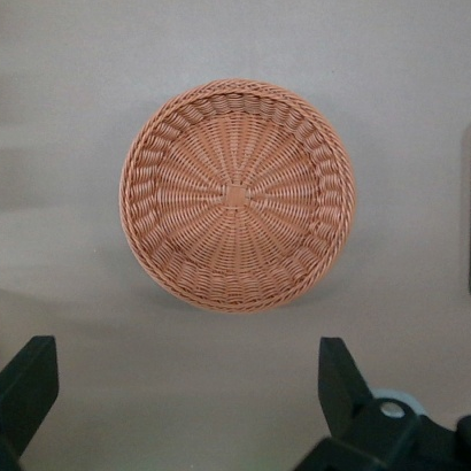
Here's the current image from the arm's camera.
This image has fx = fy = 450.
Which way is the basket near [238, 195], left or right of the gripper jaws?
Pretty sure it's right.
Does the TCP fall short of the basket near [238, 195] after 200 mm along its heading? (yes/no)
yes
